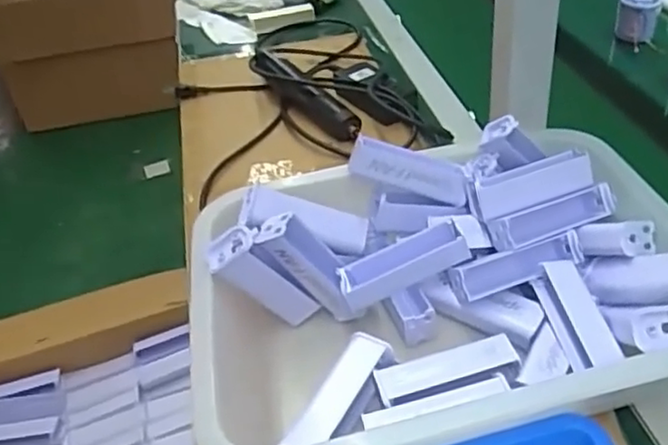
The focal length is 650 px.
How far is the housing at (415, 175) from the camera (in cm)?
55.8
